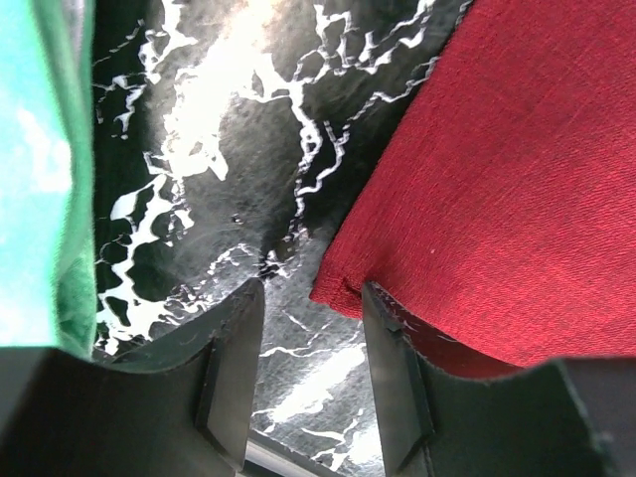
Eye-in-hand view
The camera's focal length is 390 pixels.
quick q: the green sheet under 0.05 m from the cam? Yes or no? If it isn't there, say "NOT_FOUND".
No
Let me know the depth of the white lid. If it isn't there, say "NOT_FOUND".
NOT_FOUND
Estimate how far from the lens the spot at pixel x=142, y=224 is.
From where the picture was taken, the spot at pixel x=142, y=224 is about 0.147 m away.
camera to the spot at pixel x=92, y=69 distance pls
The depth of the spot at pixel x=92, y=69 is 0.118 m.
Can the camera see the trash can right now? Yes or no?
No
